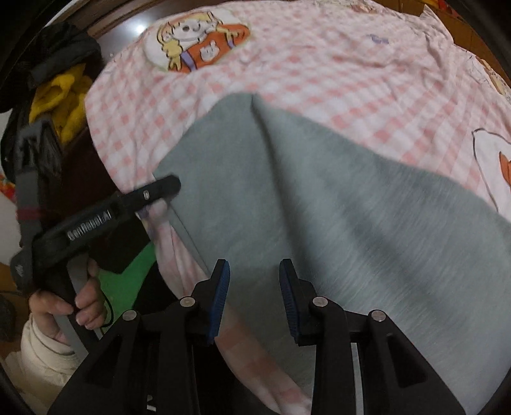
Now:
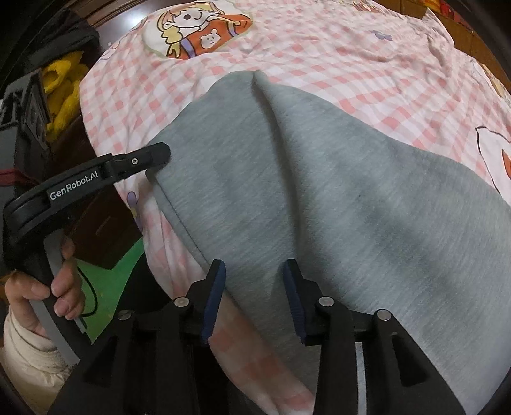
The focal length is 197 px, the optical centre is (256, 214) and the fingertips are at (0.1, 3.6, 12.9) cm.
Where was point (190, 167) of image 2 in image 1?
[195, 184]
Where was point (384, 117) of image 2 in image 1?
[376, 130]
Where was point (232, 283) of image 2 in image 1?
[233, 285]
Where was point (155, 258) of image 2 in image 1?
[167, 267]
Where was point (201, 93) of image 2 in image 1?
[203, 113]
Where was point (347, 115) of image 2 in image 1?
[338, 134]
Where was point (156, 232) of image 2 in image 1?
[167, 243]
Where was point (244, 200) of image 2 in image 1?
[242, 214]
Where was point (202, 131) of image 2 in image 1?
[205, 150]
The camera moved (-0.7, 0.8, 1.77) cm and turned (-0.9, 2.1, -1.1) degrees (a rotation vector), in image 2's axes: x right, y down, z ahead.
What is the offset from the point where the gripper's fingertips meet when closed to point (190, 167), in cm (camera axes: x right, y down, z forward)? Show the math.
In image 1: (195, 184)
Lens distortion: too large to triangulate
Depth by eye ≈ 15.4 cm
Right of the camera ≈ -5.4 cm
Down from the camera ≈ -3.9 cm
From the fingertips = (right, down, depth) - fingertips = (-5.4, -3.9, 15.4) - (0.1, 3.6, 12.9) = (-5.5, -7.5, 2.5) cm
Between the fingers? no
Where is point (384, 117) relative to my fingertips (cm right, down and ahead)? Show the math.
In image 1: (376, 130)
Lens distortion: too large to triangulate
Depth by eye ≈ 14.2 cm
Right of the camera ≈ 12.3 cm
Down from the camera ≈ -9.3 cm
From the fingertips = (right, down, depth) - fingertips = (12.3, -9.3, 14.2) - (0.1, 3.6, 12.9) = (12.2, -12.9, 1.3) cm
Between the fingers? no
